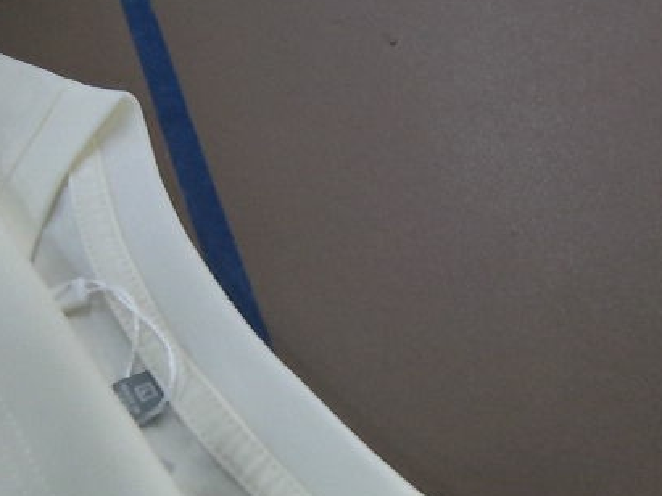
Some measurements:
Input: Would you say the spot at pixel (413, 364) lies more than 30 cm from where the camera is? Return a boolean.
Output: false
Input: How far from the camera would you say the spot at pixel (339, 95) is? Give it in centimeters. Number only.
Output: 23.8
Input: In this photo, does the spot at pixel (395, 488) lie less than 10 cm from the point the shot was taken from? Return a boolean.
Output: false
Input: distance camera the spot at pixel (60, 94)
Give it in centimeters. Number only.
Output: 25.7
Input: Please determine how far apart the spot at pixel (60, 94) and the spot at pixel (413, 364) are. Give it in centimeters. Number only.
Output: 15.1
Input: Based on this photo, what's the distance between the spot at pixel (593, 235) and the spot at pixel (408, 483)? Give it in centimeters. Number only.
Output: 8.3
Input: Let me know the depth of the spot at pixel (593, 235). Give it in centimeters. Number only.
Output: 19.9
